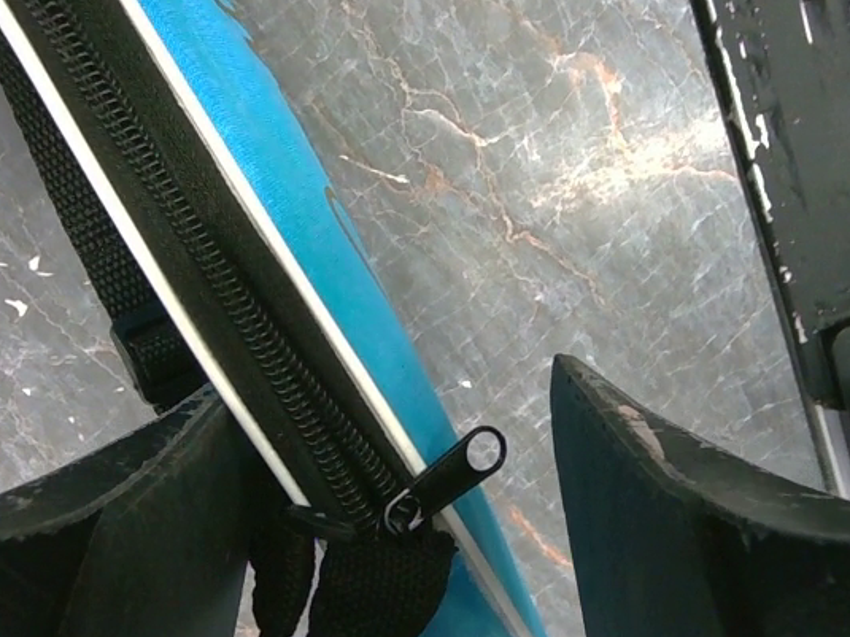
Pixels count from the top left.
The left-right offset of the black webbing strap at (153, 350) with respect to the end effector is 2.0 inches to the left.
Looking through the camera, the black webbing strap at (153, 350) is about 5.3 inches away.
